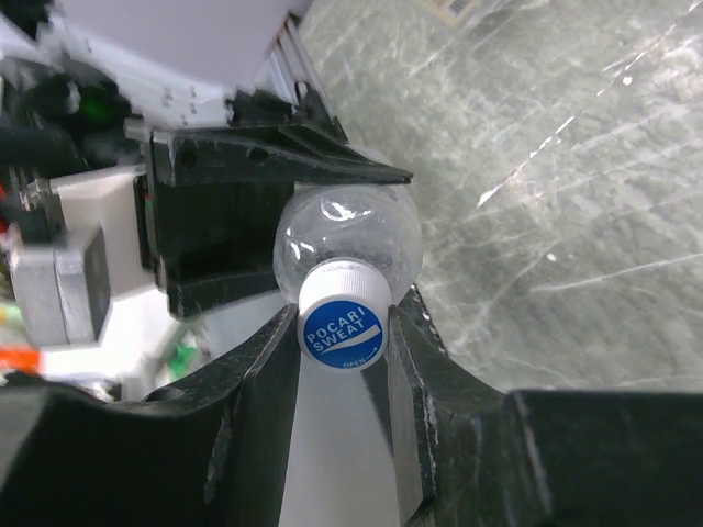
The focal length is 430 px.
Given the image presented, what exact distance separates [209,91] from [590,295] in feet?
1.480

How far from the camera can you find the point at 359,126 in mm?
565

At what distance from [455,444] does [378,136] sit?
0.517m

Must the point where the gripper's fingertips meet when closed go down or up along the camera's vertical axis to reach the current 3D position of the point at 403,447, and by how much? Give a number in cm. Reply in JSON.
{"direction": "down", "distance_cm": 2.5}

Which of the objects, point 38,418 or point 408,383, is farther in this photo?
point 408,383

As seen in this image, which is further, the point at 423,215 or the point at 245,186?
the point at 423,215

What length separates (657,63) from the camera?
0.307 meters

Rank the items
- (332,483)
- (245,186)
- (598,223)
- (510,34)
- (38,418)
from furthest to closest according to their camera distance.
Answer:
(332,483)
(510,34)
(598,223)
(245,186)
(38,418)

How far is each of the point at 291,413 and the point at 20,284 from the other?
111mm

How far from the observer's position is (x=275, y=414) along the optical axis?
0.345ft

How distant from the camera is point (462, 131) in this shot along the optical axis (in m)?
0.435

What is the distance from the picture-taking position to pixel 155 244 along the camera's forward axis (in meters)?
0.205

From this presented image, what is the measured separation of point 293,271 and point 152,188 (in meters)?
0.076

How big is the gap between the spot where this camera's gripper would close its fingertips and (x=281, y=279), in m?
0.051

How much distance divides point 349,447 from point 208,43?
692 mm

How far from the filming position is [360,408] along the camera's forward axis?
49.9 centimetres

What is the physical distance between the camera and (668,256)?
0.289 metres

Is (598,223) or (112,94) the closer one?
(112,94)

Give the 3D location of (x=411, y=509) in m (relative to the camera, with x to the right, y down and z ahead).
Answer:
(0.010, 0.048, 0.083)

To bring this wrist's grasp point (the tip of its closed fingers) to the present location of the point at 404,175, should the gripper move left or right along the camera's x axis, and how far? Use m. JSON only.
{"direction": "right", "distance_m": 0.029}

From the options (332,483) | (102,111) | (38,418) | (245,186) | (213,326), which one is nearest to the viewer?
(38,418)

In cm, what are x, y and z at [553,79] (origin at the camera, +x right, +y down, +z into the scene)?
(16.6, -15.6, 36.7)

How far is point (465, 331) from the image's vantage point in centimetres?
40.5

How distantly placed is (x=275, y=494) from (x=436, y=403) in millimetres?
63

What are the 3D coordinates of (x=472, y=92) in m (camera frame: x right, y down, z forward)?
(0.113, -0.169, 0.431)

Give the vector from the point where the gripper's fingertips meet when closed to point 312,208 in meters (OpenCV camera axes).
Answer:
(-0.015, -0.042, 0.040)

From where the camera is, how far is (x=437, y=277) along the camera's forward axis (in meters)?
0.439
